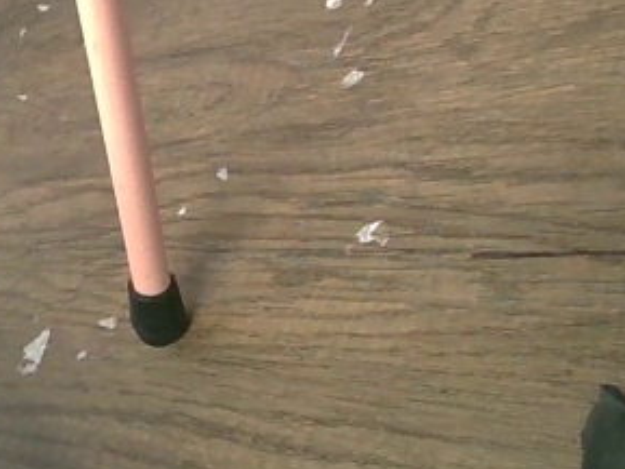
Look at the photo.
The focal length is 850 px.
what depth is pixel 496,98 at The camera is 27.9 centimetres from pixel 496,98.
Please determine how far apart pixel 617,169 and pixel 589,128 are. roughly 1.7 centimetres
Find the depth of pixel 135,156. 25.5 centimetres.
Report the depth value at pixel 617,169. Around 24.8 centimetres.
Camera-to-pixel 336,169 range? The camera is 30.5 centimetres from pixel 336,169.
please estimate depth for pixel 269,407 Depth: 27.8 centimetres.
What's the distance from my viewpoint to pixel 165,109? The depth is 37.5 centimetres.
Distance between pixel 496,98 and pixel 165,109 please About 15.8 centimetres, straight-line.
